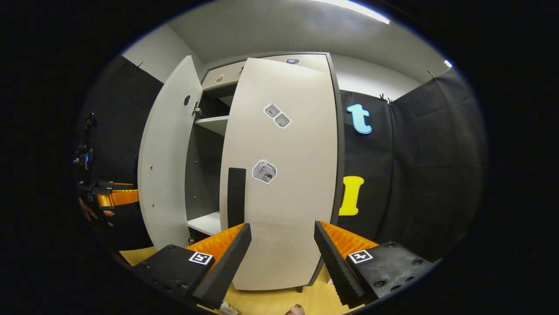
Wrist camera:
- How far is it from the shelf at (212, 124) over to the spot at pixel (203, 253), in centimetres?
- 52.1 centimetres.
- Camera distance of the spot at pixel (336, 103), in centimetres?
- 31.8 centimetres.
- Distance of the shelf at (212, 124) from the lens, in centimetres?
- 48.1 centimetres.
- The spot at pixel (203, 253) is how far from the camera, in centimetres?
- 6.6 centimetres.
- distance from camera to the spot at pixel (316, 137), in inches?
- 11.7 inches.
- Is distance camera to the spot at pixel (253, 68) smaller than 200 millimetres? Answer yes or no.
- No.
